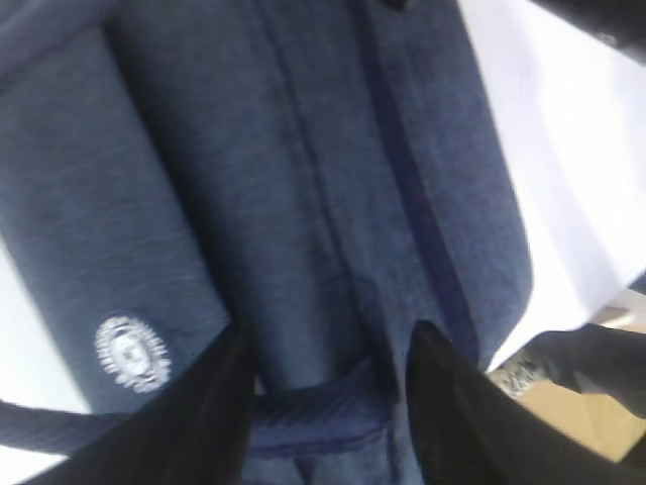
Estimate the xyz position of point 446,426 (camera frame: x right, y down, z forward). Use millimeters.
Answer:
(23, 37, 93)

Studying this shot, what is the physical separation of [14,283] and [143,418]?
239mm

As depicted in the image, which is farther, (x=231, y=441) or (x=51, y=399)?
(x=51, y=399)

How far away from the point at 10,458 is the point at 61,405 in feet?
0.118

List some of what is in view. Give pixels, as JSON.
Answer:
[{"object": "handle strap", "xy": [313, 409]}]

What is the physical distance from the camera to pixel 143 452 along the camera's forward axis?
6.9 cm

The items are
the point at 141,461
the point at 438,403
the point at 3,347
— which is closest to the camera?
the point at 141,461

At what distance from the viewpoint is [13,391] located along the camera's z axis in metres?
0.274

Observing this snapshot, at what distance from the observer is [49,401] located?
0.282m

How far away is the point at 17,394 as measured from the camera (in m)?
0.275

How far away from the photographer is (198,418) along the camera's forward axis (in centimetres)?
7.9

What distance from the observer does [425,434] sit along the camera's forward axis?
4.20 inches

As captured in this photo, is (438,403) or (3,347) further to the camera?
(3,347)

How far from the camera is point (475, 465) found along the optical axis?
0.077 m

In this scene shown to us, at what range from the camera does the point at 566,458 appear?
68 millimetres

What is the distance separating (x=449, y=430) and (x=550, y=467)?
0.088 feet

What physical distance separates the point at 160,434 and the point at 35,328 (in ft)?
0.808

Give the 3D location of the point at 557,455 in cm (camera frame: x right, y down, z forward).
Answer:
(3.2, 3.1, 6.9)
